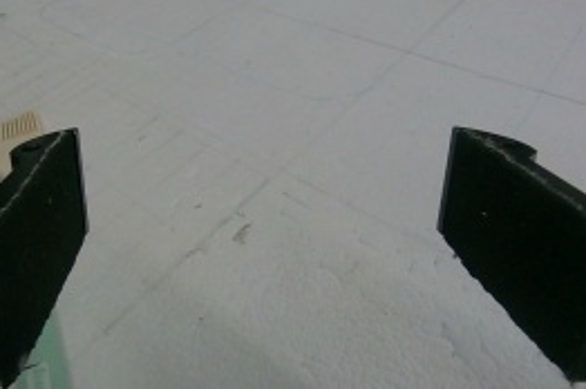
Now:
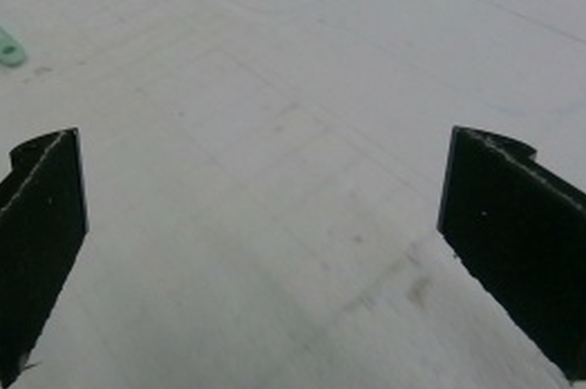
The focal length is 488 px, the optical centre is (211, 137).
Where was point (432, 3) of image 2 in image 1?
[269, 29]
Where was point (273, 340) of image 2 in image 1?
[128, 288]
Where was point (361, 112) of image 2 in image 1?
[207, 117]
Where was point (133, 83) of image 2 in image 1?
[22, 121]
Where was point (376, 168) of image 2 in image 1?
[215, 155]
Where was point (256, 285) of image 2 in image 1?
[116, 252]
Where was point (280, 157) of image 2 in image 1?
[141, 158]
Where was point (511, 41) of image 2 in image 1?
[326, 49]
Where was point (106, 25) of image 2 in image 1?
[1, 80]
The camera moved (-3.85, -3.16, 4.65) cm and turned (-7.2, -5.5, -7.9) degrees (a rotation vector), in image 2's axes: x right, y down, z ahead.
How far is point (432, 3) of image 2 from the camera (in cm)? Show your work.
Match in image 1: (269, 29)
Lens distortion: small
With the camera's turn undone = (269, 29) rotated by (7.2, 5.5, 7.9) degrees = (340, -27)
Parallax in x = 340 − 432 = -92 px
Pixels from centre = 340 − 211 = 129 px
Depth = (focal length × move right − pixels from centre × move ahead) ÷ parallax = (488 × (-3.85) − 129 × 4.65) ÷ (-92) = (-1878.8 − 599.85) ÷ (-92) = -2478.65 ÷ (-92) = 26.9 cm
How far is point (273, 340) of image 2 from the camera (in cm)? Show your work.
Match in image 1: (128, 288)
Lens distortion: small
With the camera's turn undone = (128, 288) rotated by (7.2, 5.5, 7.9) degrees = (162, 213)
Parallax in y = 213 − 340 = -127 px
Pixels from centre = 213 − 137 = 76 px
Depth = (focal length × move down − pixels from centre × move ahead) ÷ parallax = (488 × (-3.16) − 76 × 4.65) ÷ (-127) = (-1542.08 − 353.4) ÷ (-127) = -1895.48 ÷ (-127) = 14.9 cm
